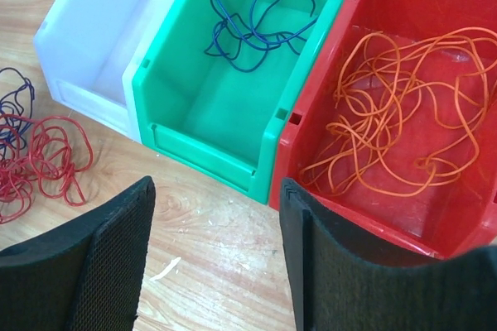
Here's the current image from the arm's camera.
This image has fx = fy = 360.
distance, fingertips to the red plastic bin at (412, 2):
19.5 centimetres.
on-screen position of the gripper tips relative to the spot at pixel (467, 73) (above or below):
Below.
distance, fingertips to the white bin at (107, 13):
28.3 centimetres.
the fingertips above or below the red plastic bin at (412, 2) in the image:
Below.
